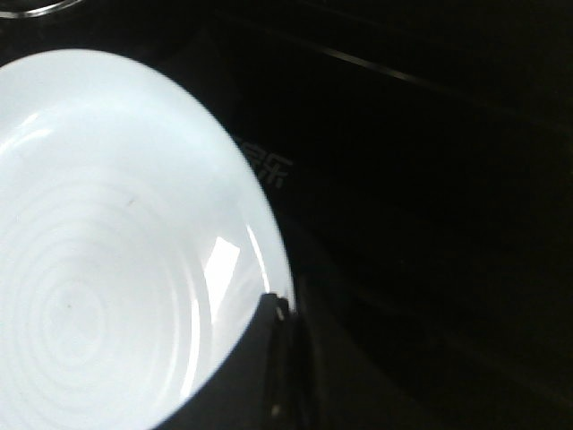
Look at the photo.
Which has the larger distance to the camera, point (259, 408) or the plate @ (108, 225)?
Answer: plate @ (108, 225)
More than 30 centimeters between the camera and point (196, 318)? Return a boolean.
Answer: false
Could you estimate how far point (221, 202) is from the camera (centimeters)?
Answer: 13.6
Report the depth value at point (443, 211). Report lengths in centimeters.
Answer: 19.3
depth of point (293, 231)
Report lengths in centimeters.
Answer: 20.5
